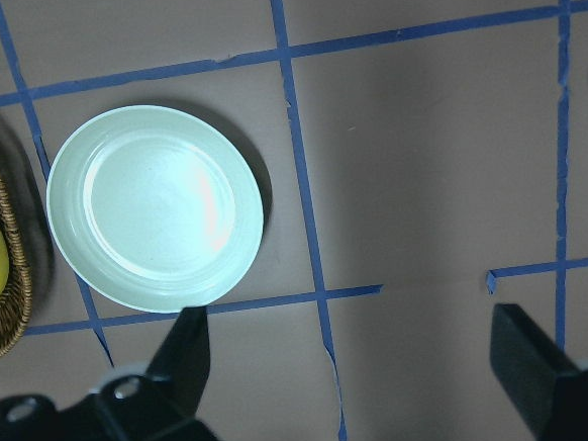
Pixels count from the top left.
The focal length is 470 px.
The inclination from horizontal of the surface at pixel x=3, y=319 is 38°.
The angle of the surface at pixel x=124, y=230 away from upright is 88°.
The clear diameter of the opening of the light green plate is 19 centimetres.
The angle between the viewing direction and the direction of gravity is 20°.
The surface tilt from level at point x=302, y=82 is 0°.
